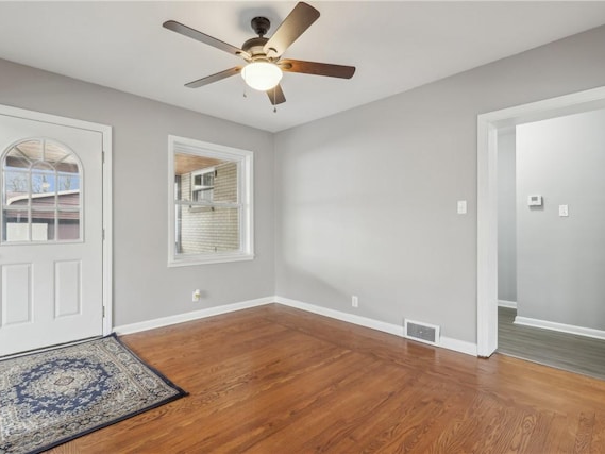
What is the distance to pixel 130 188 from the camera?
3.42m

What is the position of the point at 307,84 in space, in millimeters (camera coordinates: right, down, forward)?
(51, -1369, 3139)

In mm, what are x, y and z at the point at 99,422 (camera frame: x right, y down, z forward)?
(-1162, 1120, 1872)

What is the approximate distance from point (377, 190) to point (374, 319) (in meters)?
1.42

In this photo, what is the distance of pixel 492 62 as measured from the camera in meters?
2.75

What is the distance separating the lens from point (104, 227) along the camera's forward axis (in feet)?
10.6

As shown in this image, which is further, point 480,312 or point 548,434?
point 480,312

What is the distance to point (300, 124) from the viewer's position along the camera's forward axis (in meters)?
4.43

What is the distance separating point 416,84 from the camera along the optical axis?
3182 mm

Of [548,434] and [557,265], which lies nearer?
[548,434]

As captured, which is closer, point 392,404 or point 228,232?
point 392,404

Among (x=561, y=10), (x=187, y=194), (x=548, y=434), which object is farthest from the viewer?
(x=187, y=194)

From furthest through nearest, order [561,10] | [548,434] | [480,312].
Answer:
[480,312] → [561,10] → [548,434]

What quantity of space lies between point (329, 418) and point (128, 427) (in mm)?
1140

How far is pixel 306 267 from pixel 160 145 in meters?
2.31

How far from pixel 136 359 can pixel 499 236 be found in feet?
16.0

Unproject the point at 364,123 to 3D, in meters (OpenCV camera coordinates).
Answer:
(0.70, -1.17, 3.69)

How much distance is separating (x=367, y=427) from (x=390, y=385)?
55 cm

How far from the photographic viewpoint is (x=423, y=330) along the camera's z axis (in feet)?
10.4

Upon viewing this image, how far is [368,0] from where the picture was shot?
2.00m

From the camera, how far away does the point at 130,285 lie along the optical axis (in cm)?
342

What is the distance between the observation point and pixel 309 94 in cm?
337

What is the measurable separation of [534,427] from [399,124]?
270 cm
